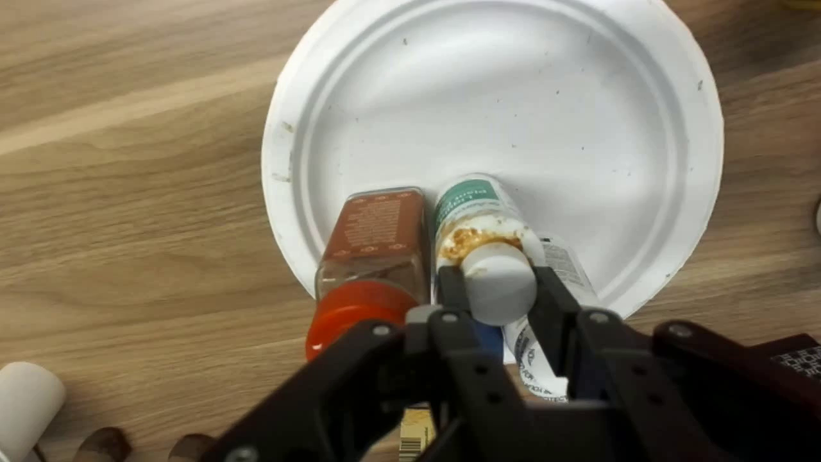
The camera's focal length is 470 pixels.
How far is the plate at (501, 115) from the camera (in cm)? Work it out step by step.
Actual span ~ 21.4 cm
Opposite edges: (261, 158), (723, 158)
Span in the image = 723 - 261 = 462 px
Distance from the camera = focal length * actual span / span in the image = 470 * 21.4 / 462 = 21.8 cm
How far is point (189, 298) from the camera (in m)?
0.290
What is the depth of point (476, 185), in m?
0.219
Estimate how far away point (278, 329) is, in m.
0.299
